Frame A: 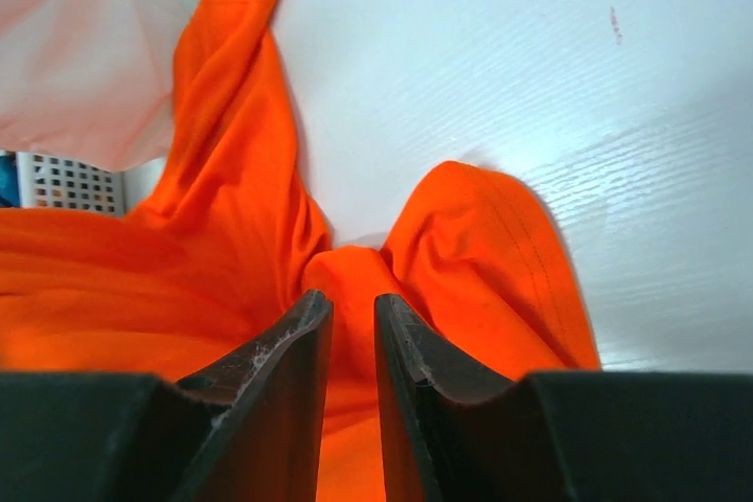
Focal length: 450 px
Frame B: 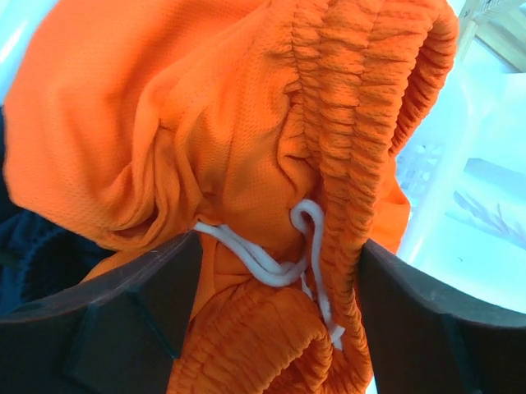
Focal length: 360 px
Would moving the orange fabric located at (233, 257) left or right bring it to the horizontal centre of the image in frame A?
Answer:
right
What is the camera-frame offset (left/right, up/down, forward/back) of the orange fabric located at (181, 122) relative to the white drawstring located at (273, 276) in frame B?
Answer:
left: 3.0 centimetres, up: 5.6 centimetres, back: 2.3 centimetres
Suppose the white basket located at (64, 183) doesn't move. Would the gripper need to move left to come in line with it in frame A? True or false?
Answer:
true
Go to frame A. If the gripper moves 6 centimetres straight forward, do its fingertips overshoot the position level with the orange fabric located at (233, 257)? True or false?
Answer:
false
